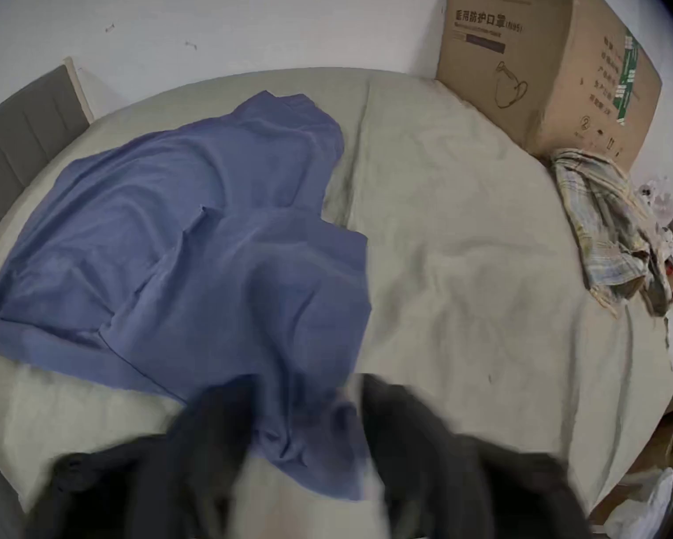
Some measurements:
<question>Give me the range from the camera to the point at x=123, y=117.
1. 11.5 centimeters
2. 51.6 centimeters
3. 19.0 centimeters
4. 31.3 centimeters</question>
<answer>2</answer>
<question>Which is the closer of the two, the point at x=441, y=266 or the point at x=460, y=194?
1. the point at x=460, y=194
2. the point at x=441, y=266</question>
<answer>2</answer>
<question>Tell me how much more distant the point at x=298, y=87 is than the point at x=107, y=193.
1. 27.4 centimeters
2. 14.3 centimeters
3. 52.2 centimeters</question>
<answer>1</answer>
<question>How far off is the point at x=444, y=307 from whoever took this picture?
1. 37.4 centimeters
2. 18.8 centimeters</question>
<answer>2</answer>
